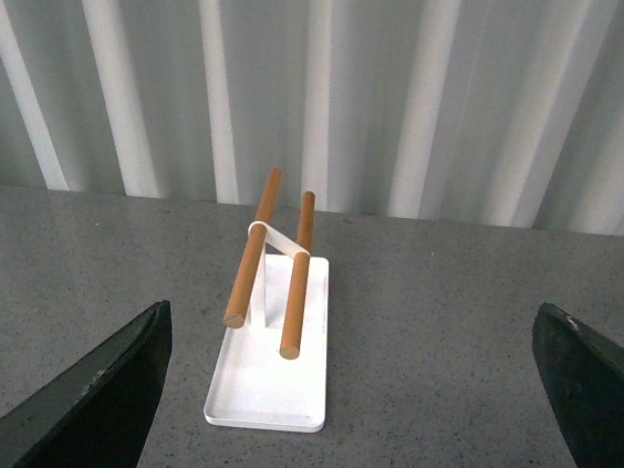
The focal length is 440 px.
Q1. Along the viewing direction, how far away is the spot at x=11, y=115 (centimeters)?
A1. ~69.0 centimeters.

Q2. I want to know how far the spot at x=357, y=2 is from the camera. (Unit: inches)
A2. ~21.4 inches.

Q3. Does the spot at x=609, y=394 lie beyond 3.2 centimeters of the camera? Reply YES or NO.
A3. YES.

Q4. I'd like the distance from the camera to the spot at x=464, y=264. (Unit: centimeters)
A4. ~60.9 centimeters.

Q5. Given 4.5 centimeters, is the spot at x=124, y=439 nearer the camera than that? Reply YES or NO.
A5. NO.

